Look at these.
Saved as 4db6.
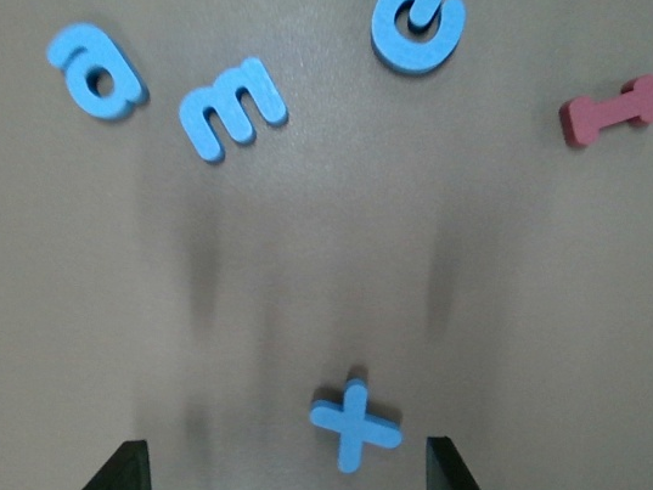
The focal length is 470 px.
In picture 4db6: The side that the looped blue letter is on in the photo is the left.
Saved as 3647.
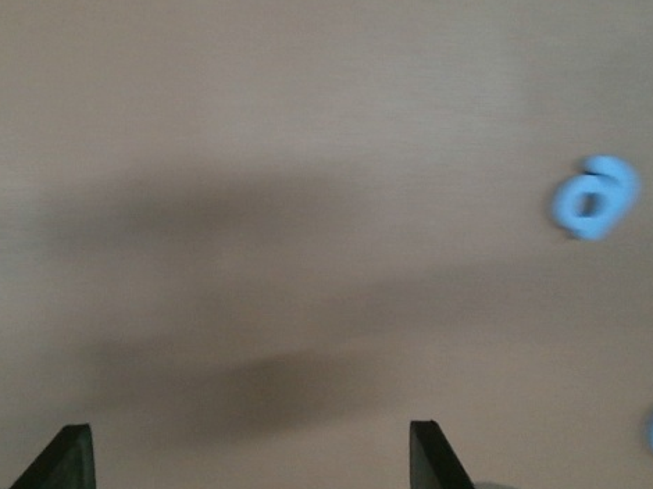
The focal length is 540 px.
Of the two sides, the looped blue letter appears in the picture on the right.
